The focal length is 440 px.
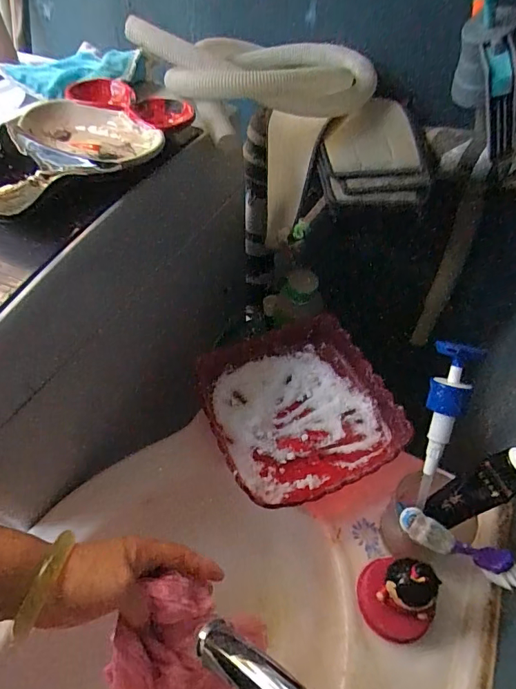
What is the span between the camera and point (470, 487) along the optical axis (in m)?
0.38

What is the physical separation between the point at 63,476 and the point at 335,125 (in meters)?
0.54

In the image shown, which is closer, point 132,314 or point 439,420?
point 439,420

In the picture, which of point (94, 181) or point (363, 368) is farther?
point (363, 368)

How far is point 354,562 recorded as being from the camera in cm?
43.7

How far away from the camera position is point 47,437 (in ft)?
1.45

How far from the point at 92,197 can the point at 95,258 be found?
57 millimetres

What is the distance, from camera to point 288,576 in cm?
43.2

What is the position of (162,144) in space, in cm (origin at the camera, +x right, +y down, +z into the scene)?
(-9.9, -20.8, 45.3)

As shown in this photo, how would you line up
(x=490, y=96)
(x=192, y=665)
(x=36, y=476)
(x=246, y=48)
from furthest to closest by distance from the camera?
(x=246, y=48) > (x=490, y=96) > (x=36, y=476) > (x=192, y=665)

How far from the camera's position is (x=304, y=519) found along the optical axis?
0.45 metres

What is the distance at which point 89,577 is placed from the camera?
32.3 centimetres

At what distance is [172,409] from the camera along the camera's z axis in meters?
0.51

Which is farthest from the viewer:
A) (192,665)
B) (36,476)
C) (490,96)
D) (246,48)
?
(246,48)

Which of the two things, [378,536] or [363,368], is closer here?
[378,536]

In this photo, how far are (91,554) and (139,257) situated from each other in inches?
11.22

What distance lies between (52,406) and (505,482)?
0.42 metres

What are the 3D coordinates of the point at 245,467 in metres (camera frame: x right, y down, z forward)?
(-0.013, 0.134, 0.473)

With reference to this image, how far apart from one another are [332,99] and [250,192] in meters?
0.26

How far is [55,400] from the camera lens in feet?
1.41

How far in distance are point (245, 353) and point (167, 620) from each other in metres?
0.31

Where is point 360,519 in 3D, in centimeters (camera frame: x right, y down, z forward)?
(11.0, 18.8, 46.7)

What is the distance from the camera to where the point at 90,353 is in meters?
0.44
